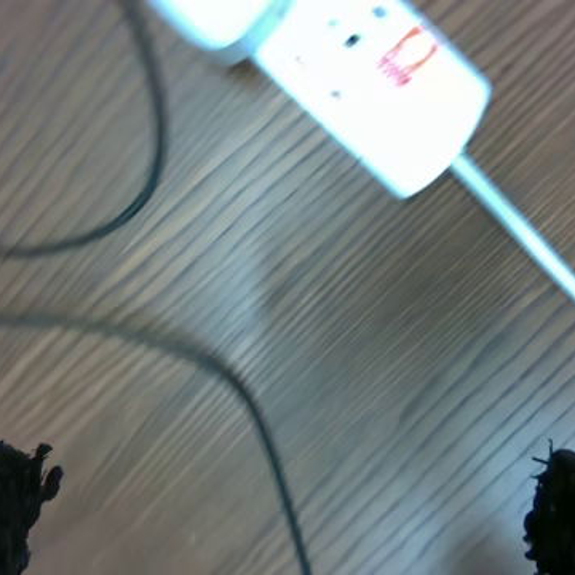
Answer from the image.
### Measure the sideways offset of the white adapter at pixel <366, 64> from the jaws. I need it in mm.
Approximately 32mm to the right.

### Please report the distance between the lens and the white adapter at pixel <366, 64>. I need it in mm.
About 235mm.

